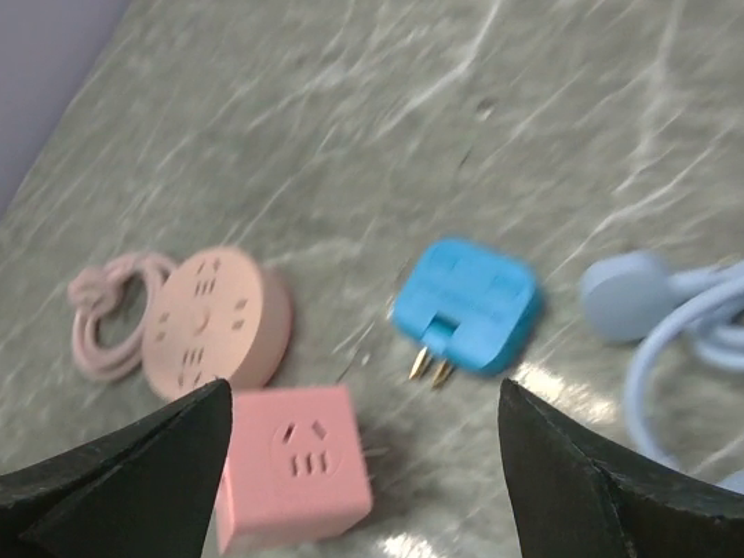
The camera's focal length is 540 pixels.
Query: If someone accidentally deleted half the image and the round pink socket hub vanished, which half went, right or left?
[a] right [b] left
Result: b
Query: Measuring each object's horizontal distance from the right edge of the image, which is closer, the plug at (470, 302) or the round pink socket hub?
[a] the round pink socket hub [b] the plug
Result: b
